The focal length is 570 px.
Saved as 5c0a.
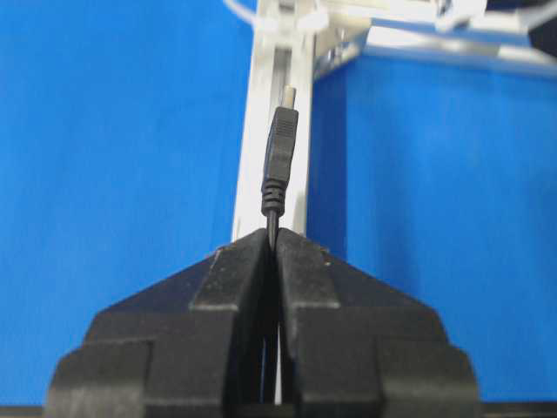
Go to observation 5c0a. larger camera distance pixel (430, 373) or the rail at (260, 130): rail at (260, 130)
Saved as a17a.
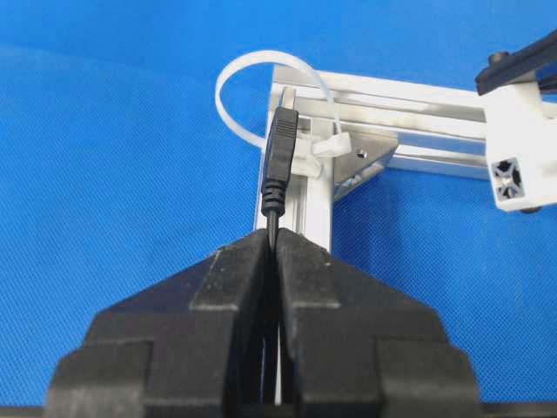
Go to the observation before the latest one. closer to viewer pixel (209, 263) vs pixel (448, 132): pixel (209, 263)
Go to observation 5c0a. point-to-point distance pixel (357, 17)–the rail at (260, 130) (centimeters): 8.9
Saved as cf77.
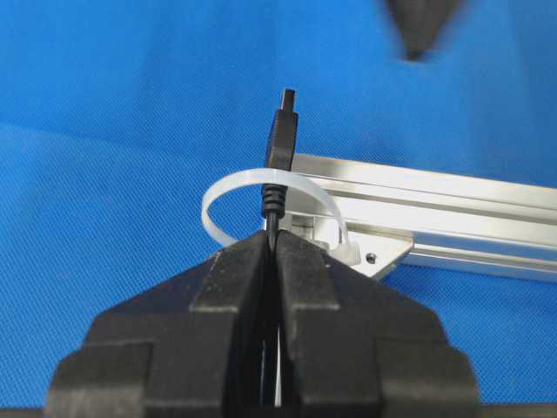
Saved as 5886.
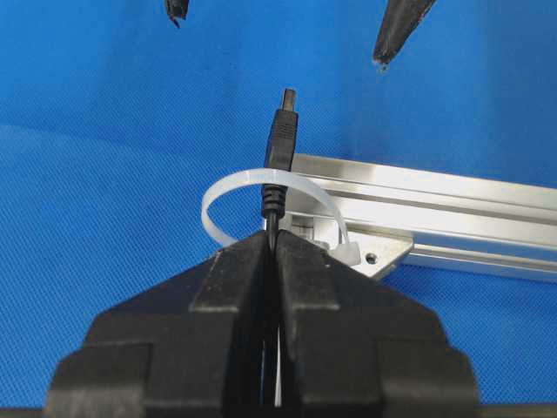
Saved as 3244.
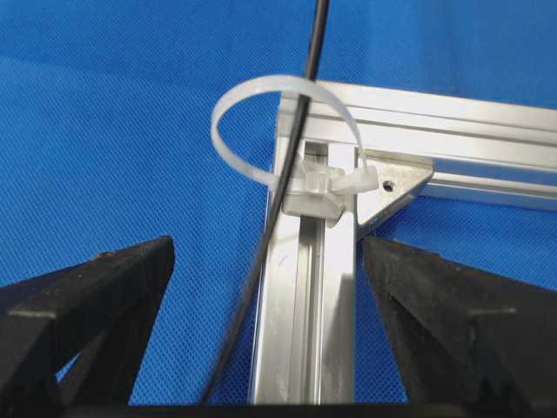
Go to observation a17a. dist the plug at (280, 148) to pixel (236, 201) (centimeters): 10.0
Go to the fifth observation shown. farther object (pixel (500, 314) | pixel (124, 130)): pixel (124, 130)
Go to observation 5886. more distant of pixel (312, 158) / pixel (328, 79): pixel (328, 79)
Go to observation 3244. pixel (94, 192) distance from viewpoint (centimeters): 21.2
